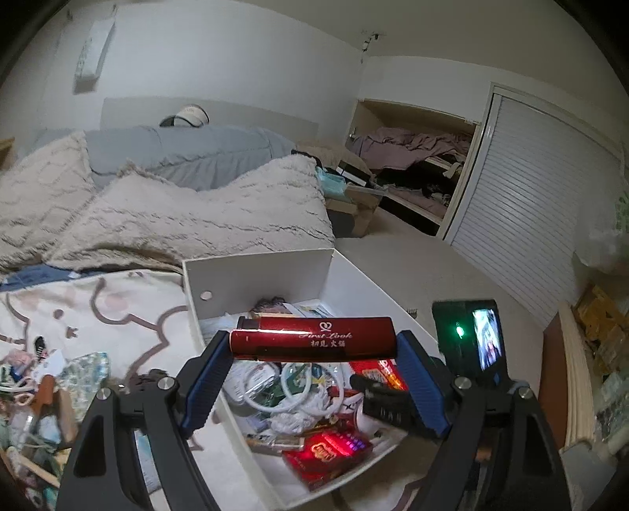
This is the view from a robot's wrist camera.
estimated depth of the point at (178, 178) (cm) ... 66.2
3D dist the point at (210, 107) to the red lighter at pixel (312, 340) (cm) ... 118.3
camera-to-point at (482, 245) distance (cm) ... 85.7
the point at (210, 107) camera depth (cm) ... 85.7
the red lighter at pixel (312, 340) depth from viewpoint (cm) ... 10.8
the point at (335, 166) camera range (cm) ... 101.4
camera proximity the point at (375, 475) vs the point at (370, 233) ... point at (375, 475)
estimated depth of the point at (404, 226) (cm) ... 108.6
